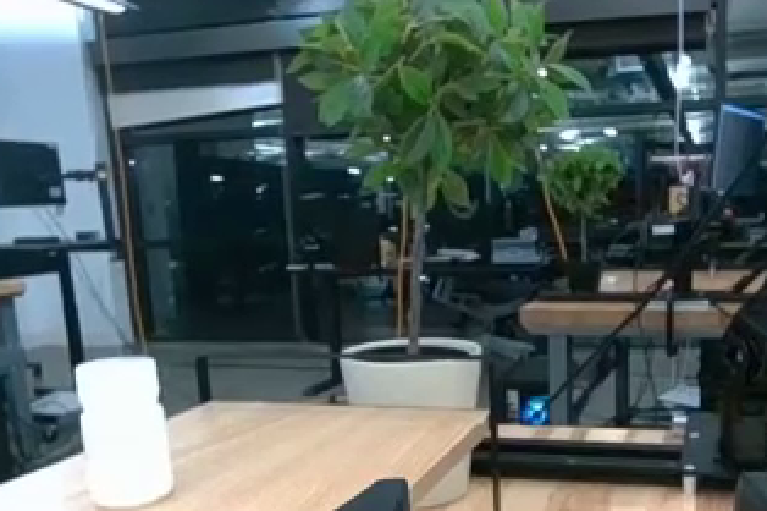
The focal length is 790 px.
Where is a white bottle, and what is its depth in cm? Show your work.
Position in the image: (130, 475)
Opposite edges: (116, 357), (133, 508)
Apparent span = √((133 - 116)² + (508 - 357)²) = 152 px
True span ≈ 6.4 cm
Distance from the camera = focal length × true span / apparent span = 790 × 6.4 / 152 = 33.3 cm
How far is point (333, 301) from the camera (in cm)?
404.4
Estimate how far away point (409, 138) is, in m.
0.659
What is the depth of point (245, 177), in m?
4.448
